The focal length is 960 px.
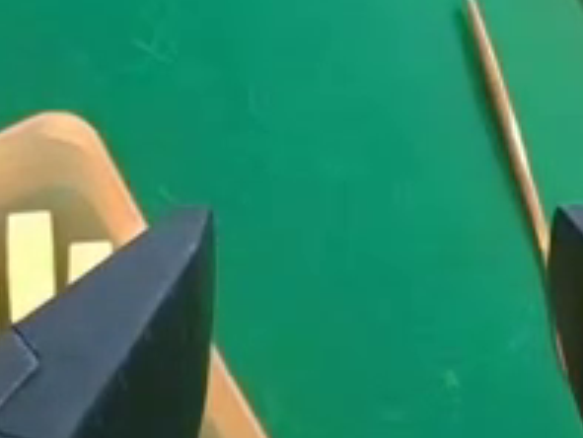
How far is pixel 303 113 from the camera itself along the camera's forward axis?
47.1 centimetres

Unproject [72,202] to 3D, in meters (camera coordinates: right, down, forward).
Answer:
(-0.094, -0.008, 0.422)

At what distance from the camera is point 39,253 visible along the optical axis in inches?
16.63

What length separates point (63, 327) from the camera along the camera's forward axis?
0.247 ft

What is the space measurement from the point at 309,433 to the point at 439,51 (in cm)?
20.0

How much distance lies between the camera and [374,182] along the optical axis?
46.7cm

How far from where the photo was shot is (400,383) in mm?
444

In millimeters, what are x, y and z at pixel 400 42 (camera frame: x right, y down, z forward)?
(57, -91, 490)

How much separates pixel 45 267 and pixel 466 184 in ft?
0.662

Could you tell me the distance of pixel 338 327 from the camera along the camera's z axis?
44.6 cm

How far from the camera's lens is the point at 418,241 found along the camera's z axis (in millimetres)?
462

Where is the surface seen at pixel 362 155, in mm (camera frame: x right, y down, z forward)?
(35, -32, 470)

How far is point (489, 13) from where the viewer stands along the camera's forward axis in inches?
19.79

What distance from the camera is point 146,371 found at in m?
0.074

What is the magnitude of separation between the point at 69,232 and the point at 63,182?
0.97 inches

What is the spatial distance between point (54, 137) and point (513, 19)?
252 mm
